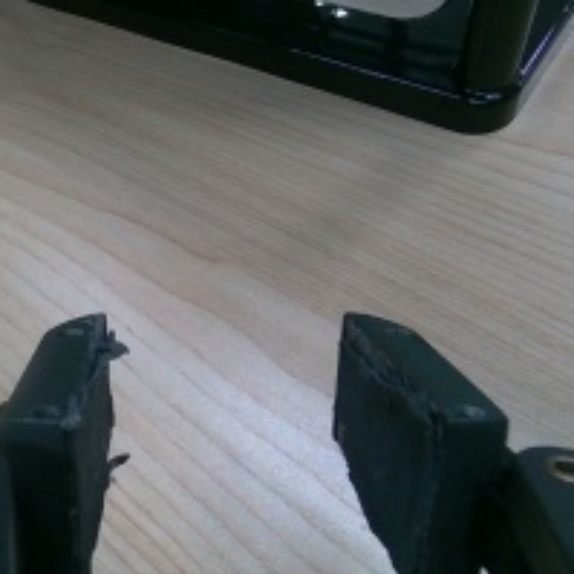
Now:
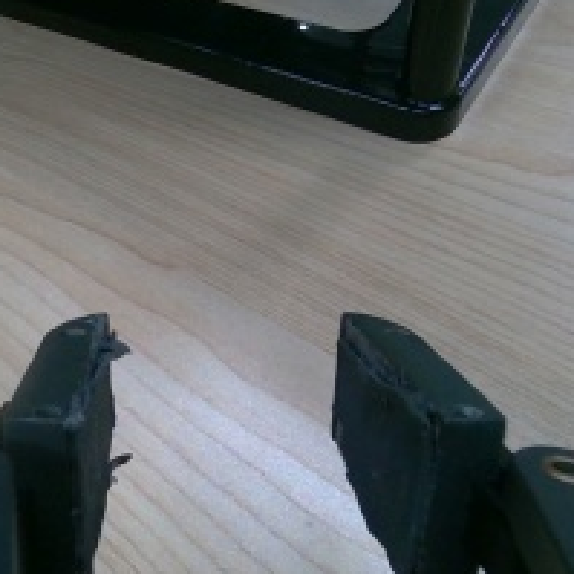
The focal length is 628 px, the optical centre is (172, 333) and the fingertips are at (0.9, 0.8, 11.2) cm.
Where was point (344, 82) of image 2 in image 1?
[396, 70]
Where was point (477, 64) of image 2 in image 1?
[537, 53]
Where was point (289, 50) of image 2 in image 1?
[340, 39]
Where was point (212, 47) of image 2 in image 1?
[258, 36]
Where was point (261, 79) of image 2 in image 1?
[310, 68]
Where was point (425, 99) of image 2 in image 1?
[483, 89]
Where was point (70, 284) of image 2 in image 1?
[112, 276]
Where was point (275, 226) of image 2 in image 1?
[325, 220]
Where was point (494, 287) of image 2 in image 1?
[558, 284]
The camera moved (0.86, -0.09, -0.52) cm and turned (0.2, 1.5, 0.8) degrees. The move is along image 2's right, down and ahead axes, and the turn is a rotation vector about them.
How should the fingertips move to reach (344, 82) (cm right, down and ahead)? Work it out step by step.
Match in image 1: (396, 70)
Lens distortion: small
Without the rotation = (396, 70) rotated by (-0.2, -1.5, -0.8) degrees = (374, 72)
Disparity in x = 374 - 344 = 30 px
Pixels from centre = 374 - 172 = 202 px
Depth = (focal length * move right - pixels from centre * move ahead) / disparity = (628 * 0.86 - 202 * (-0.52)) / 30 = (540.08 - (-105.04)) / 30 = 645.12 / 30 = 21.5 cm
Right of the camera = (x - centre x) * depth / focal length = (344 - 172) * 21.5 / 628 = 5.9 cm
Down from the camera = (y - centre y) * depth / focal length = (82 - 333) * 21.5 / 628 = -8.6 cm
From the fingertips = (right, down, depth) - fingertips = (5.9, -8.6, 21.5) - (0.9, 0.8, 11.2) = (5.0, -9.4, 10.3) cm
Is that point where the fingertips would close? no
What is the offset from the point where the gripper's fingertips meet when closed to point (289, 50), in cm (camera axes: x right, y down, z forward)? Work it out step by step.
Match in image 1: (340, 39)
Lens distortion: small
Without the rotation = (340, 39) rotated by (-0.2, -1.5, -0.8) degrees = (318, 41)
Disparity in x = 318 - 289 = 29 px
Pixels from centre = 318 - 172 = 146 px
Depth = (focal length * move right - pixels from centre * move ahead) / disparity = (628 * 0.86 - 146 * (-0.52)) / 29 = (540.08 - (-75.92)) / 29 = 616 / 29 = 21.2 cm
Right of the camera = (x - centre x) * depth / focal length = (289 - 172) * 21.2 / 628 = 3.9 cm
Down from the camera = (y - centre y) * depth / focal length = (50 - 333) * 21.2 / 628 = -9.6 cm
From the fingertips = (right, down, depth) - fingertips = (3.9, -9.6, 21.2) - (0.9, 0.8, 11.2) = (3.0, -10.4, 10.0) cm
Is that point where the fingertips would close? no
